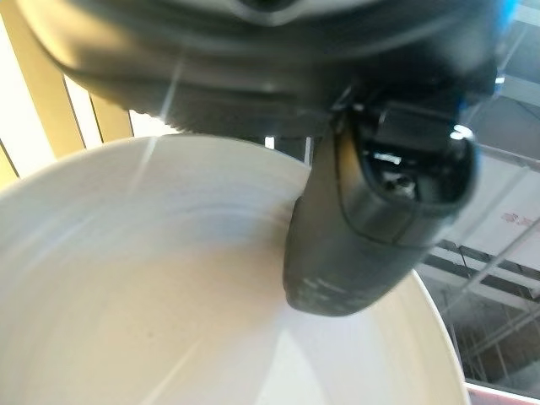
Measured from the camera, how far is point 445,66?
0.052 meters

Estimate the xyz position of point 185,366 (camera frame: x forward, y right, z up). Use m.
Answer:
(0.086, -0.032, -0.052)

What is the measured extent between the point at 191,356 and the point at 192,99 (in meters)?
0.081

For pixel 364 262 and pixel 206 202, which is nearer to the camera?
pixel 364 262

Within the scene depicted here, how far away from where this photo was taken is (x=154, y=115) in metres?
0.067

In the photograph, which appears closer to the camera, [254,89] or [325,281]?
[254,89]

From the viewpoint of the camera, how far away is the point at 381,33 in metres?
0.048

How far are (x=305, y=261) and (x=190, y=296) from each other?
0.151 feet

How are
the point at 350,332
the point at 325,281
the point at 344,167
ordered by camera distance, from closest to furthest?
the point at 344,167 → the point at 325,281 → the point at 350,332

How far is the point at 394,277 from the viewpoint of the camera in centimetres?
6.7

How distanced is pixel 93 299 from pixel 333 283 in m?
0.079

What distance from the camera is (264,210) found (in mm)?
102

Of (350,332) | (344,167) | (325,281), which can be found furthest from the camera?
(350,332)

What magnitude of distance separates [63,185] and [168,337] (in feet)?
0.192

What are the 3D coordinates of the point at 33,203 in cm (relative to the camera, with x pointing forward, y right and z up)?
(7.3, -7.1, 0.2)

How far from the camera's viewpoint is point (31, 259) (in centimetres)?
7.5

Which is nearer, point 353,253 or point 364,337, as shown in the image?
point 353,253

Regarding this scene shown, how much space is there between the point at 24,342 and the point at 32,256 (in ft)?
0.080

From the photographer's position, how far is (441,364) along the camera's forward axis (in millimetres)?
108

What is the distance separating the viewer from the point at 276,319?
10.0 cm

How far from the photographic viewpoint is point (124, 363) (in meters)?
0.083

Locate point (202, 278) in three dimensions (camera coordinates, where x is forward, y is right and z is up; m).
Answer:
(0.097, -0.030, -0.025)
